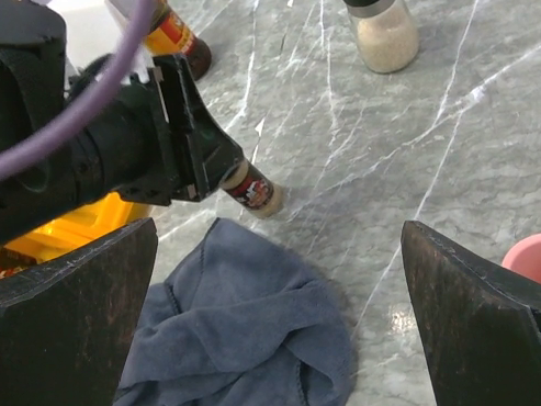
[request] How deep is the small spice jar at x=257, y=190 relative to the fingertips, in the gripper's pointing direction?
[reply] Approx. 17.0 centimeters.
